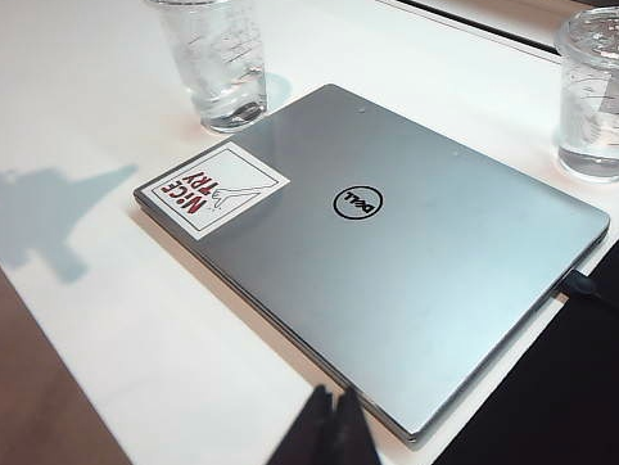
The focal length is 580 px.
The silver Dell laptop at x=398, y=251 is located three hundred thirty-two millimetres from the end effector's fingertips.
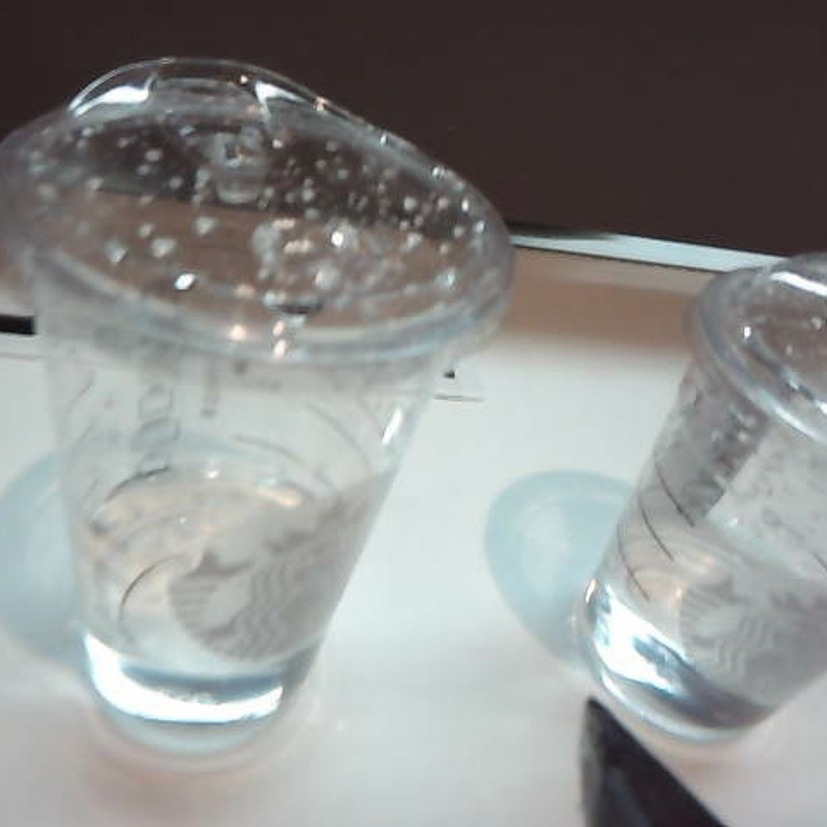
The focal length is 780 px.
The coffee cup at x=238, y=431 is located fifty-four millimetres from the end effector's fingertips.
